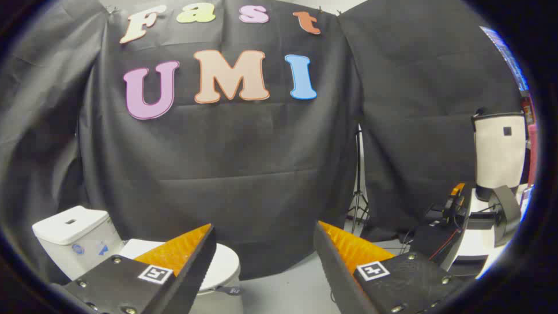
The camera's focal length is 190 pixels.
* **viewer distance to the spot at column 280, row 17 (mm):** 893
* **viewer distance to the spot at column 128, row 193 (mm):** 699
* **viewer distance to the spot at column 194, row 165 (mm):** 799
* **viewer distance to the spot at column 283, row 58 (mm):** 898
* **viewer distance to the spot at column 247, row 159 (mm):** 864
* **viewer distance to the spot at column 198, row 153 (mm):** 804
* **depth of the spot at column 260, row 183 (mm):** 875
* **line length the spot at column 194, row 165 to the spot at column 198, row 153 (mm):** 64
